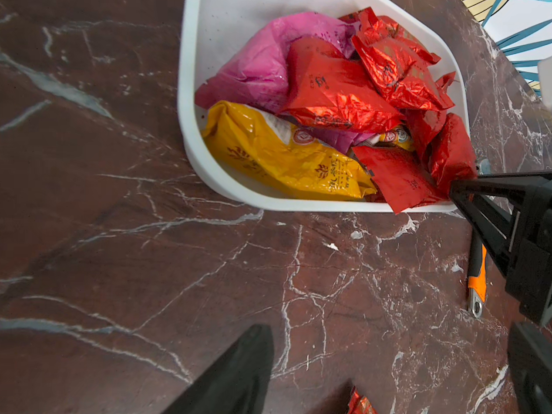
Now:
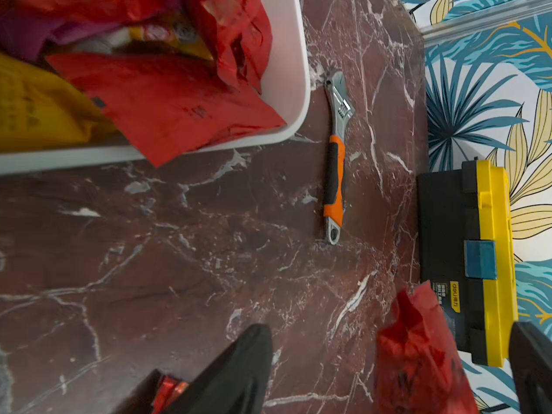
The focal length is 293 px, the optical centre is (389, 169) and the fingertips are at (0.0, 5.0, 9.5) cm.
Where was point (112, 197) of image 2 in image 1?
[345, 239]
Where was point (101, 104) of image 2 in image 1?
[372, 174]
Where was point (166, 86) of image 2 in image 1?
[398, 166]
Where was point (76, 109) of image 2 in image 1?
[359, 180]
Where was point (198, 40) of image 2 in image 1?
[408, 139]
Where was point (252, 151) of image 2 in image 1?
[420, 219]
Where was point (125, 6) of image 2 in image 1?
[387, 123]
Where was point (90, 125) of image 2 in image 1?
[363, 189]
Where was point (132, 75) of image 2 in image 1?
[383, 159]
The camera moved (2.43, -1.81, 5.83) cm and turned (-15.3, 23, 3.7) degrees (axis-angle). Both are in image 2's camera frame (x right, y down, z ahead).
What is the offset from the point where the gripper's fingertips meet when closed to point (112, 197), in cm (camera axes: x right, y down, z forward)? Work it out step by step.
Match in image 1: (345, 239)
Lens distortion: small
With the camera's turn undone = (345, 239) rotated by (15.3, -23, -3.7) degrees = (215, 170)
Parallax in x = 215 - 112 = 103 px
Pixels from centre = 215 - 389 = -174 px
Depth = (focal length * move right - pixels from centre * move ahead) / parallax = (293 * 2.43 - (-174) * 5.83) / 103 = (711.99 - (-1014.42)) / 103 = 1726.41 / 103 = 16.8 cm
Right of the camera = (x - centre x) * depth / focal length = (112 - 389) * 16.8 / 293 = -15.9 cm
Down from the camera = (y - centre y) * depth / focal length = (197 - 169) * 16.8 / 293 = 1.6 cm
Offset = (right, down, depth) - fingertips = (-15.9, 1.6, 16.8) - (0.0, 5.0, 9.5) = (-15.9, -3.4, 7.3) cm
Would closing now pinch that exact spot? no
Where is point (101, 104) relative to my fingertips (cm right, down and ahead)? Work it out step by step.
Match in image 1: (372, 174)
Lens distortion: small
With the camera's turn undone = (372, 174) rotated by (15.3, -23, -3.7) degrees = (238, 95)
Parallax in x = 238 - 101 = 137 px
Pixels from centre = 238 - 389 = -151 px
Depth = (focal length * move right - pixels from centre * move ahead) / parallax = (293 * 2.43 - (-151) * 5.83) / 137 = (711.99 - (-880.33)) / 137 = 1592.32 / 137 = 11.6 cm
Right of the camera ~ -11.4 cm
Down from the camera ~ -2.4 cm
Offset = (right, down, depth) - fingertips = (-11.4, -2.4, 11.6) - (0.0, 5.0, 9.5) = (-11.4, -7.4, 2.1) cm
Would closing now pinch that exact spot? no
